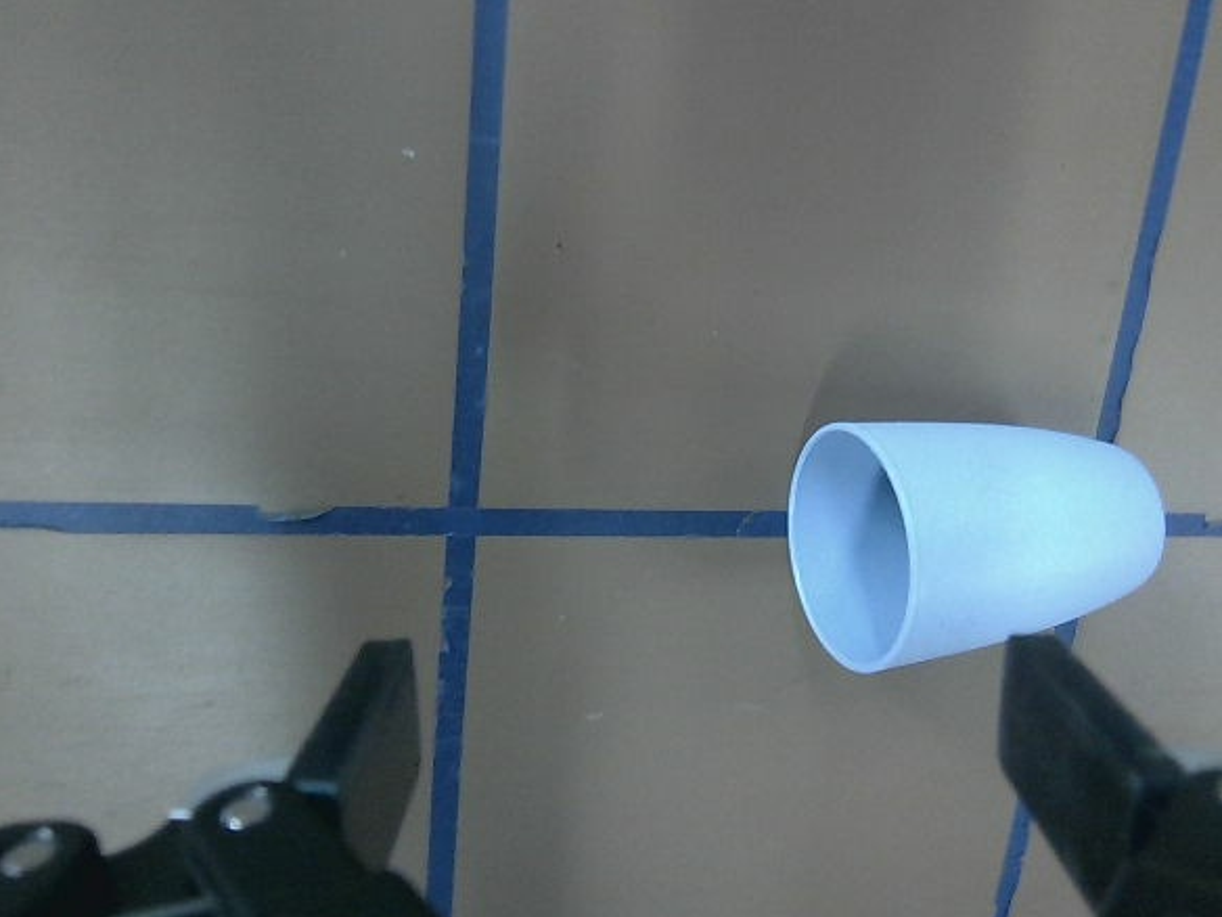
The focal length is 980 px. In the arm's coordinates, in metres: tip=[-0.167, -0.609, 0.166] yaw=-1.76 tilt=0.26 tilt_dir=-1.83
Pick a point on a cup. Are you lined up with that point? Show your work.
Cup: at (976, 549)
Where the gripper would land: (544, 432)
Error right in the image ≈ 0.115 m
Error up in the image ≈ -0.028 m
Image right, in the arm's axes = (cos(yaw), sin(yaw)) = (cos(-1.76), sin(-1.76)) = (-0.188, -0.982)
Image up, in the arm's axes = (-sin(yaw), cos(yaw)) = (0.982, -0.188)
Move = error right * image right + error up * image up = 0.115 * (-0.188, -0.982) + (-0.028) * (0.982, -0.188) = (-0.049, -0.108) m
Target = tip + move = (-0.167, -0.609) + (-0.049, -0.108) = (-0.216, -0.717) m
Distance to move = sqrt((-0.049)^2 + (-0.108)^2) = 0.119 m
Lined up (within 0.02 m)? 0.119 >= 0.02, so no
